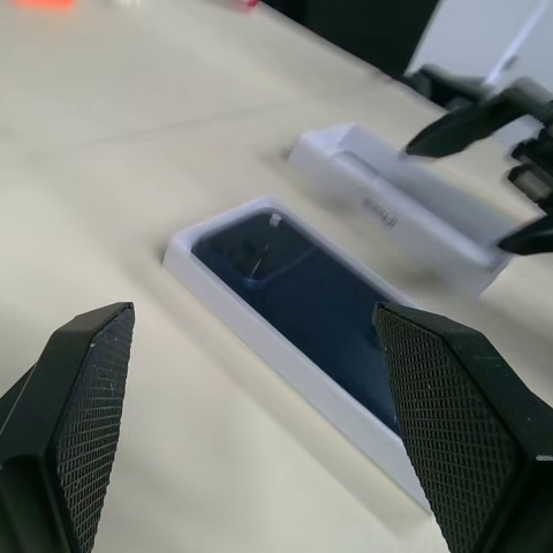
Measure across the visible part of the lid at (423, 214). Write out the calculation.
Actual size ≈ 17.4 cm
Endpoints: (297, 139), (506, 265)
Size in the image = √((506 - 297)² + (265 - 139)²) = 244 px
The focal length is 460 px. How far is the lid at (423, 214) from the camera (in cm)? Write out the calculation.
Depth = focal length · actual size / size in the image = 460 · 17.4 / 244 = 32.8 cm
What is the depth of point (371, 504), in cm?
17.6
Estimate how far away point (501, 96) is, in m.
0.274
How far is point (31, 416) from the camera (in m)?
0.062
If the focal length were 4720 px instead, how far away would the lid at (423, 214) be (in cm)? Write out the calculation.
Depth = focal length · actual size / size in the image = 4720 · 17.4 / 244 = 336.6 cm
